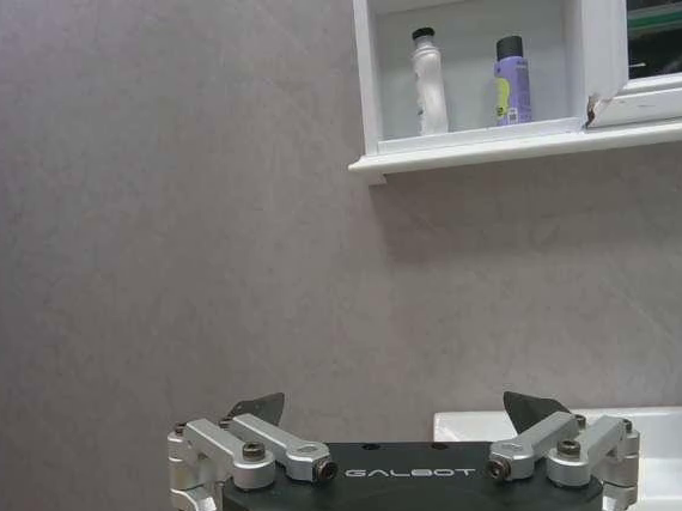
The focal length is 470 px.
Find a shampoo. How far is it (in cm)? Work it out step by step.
Position in the image: (511, 80)
Edge pixels: (508, 36), (514, 123)
Span in pixels = √((514 - 508)² + (123 - 36)²) = 87 px
Actual span ≈ 11.6 cm
Depth = focal length · actual span / span in pixels = 470 · 11.6 / 87 = 62.7 cm
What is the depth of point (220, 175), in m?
0.776
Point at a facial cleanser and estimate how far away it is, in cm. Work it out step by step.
Position in the image: (431, 83)
Edge pixels: (422, 28), (435, 133)
Span in pixels = √((435 - 422)² + (133 - 28)²) = 106 px
Actual span ≈ 14.7 cm
Depth = focal length · actual span / span in pixels = 470 · 14.7 / 106 = 65.2 cm
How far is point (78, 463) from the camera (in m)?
0.886
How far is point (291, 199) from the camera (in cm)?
75.7
